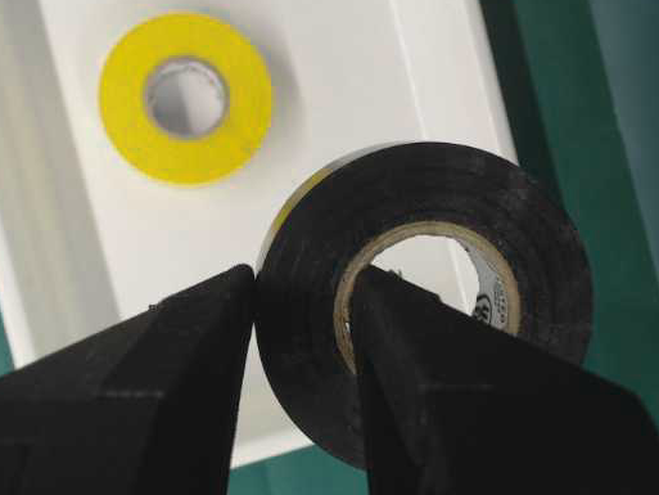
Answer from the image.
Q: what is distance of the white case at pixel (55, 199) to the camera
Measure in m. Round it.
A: 0.36
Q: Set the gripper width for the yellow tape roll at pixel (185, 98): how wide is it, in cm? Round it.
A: 7
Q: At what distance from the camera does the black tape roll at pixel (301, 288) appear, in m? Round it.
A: 0.15
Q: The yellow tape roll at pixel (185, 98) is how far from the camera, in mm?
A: 367
